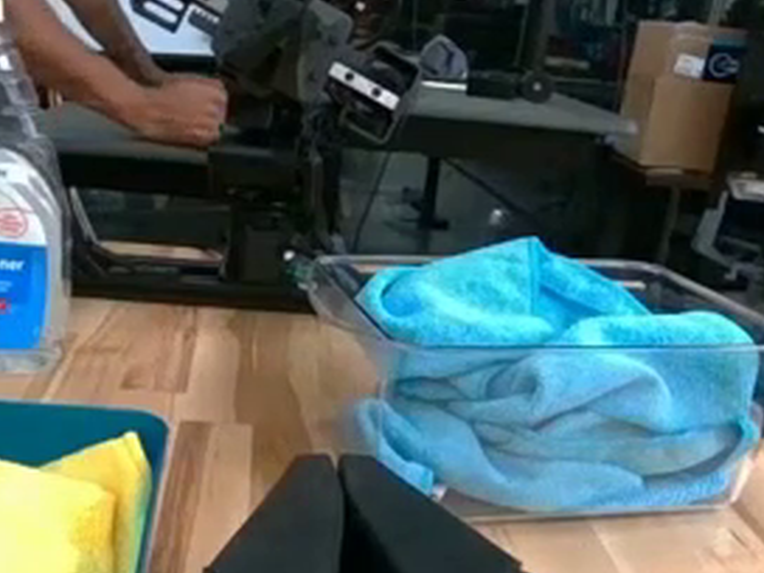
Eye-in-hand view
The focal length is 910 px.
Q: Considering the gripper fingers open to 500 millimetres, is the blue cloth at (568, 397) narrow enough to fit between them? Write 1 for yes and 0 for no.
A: 1
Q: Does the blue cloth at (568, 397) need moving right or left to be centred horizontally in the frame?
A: left
